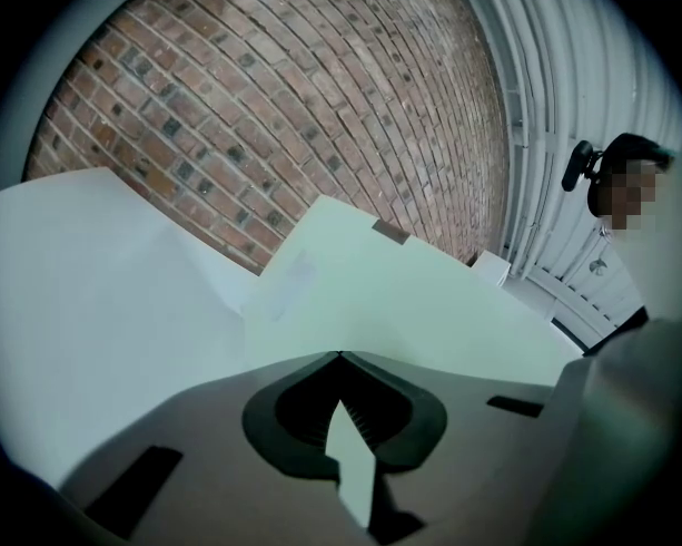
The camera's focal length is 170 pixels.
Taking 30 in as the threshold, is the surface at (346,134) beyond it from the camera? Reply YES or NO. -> NO.
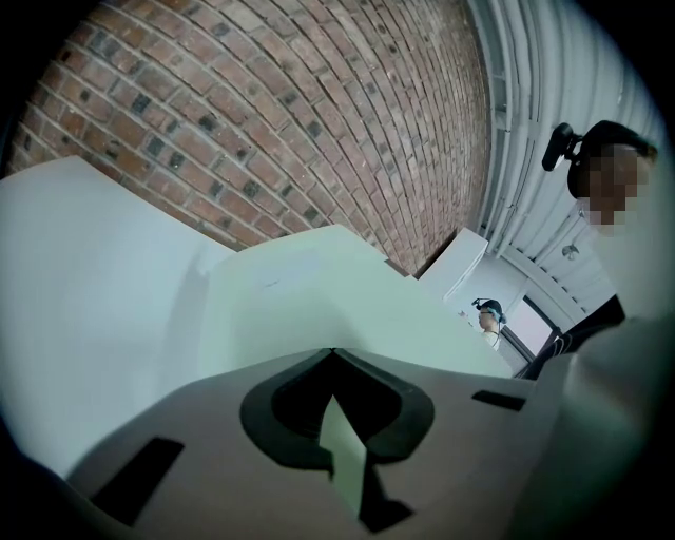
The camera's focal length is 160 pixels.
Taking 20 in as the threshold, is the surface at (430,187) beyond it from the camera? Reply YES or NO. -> YES.
